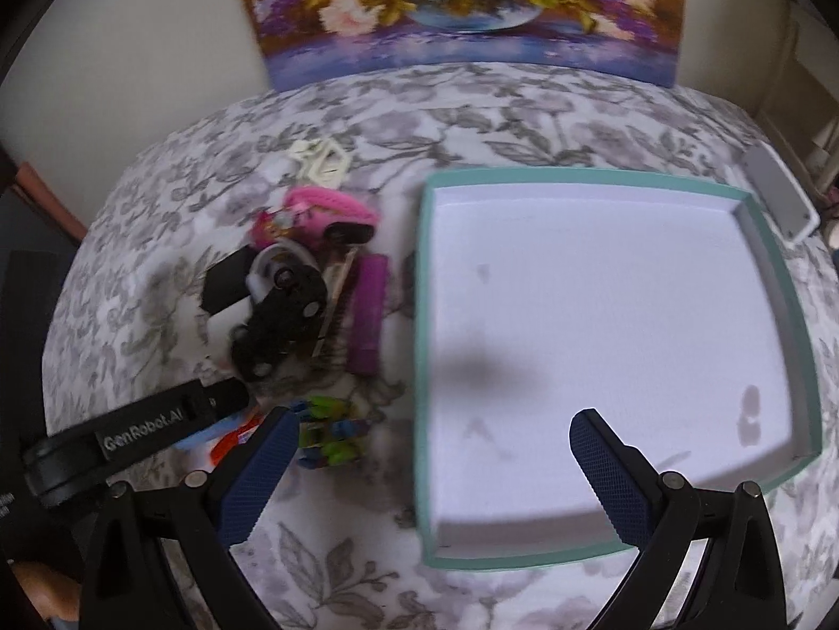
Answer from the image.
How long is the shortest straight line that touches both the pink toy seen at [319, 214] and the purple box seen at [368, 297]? 1 cm
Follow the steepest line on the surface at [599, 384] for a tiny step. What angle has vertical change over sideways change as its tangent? 0 degrees
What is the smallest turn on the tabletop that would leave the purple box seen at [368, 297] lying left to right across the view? 87 degrees
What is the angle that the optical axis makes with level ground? 65 degrees
